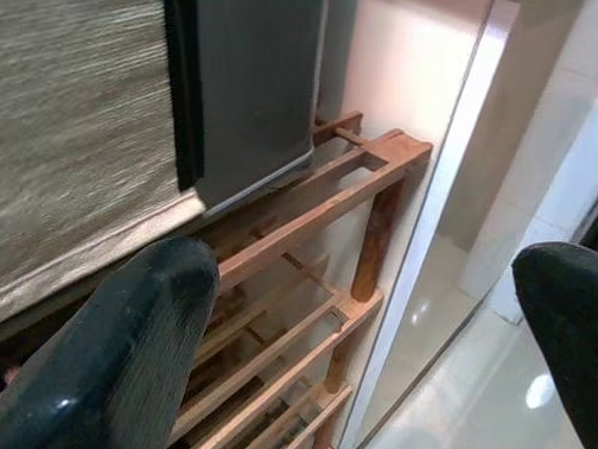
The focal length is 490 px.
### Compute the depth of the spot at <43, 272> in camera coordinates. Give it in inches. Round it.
8 inches.

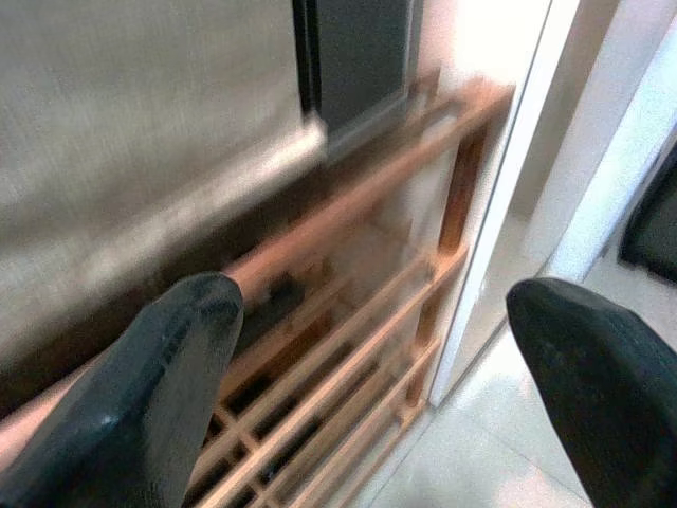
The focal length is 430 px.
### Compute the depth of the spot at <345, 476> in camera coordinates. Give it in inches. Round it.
29 inches.

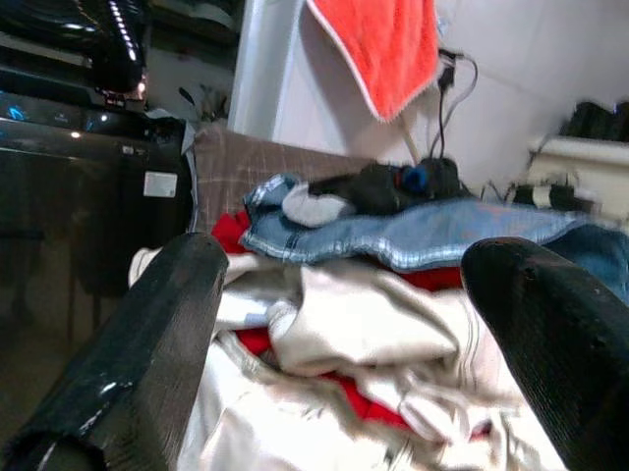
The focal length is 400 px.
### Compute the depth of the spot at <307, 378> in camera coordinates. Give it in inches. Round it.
12 inches.

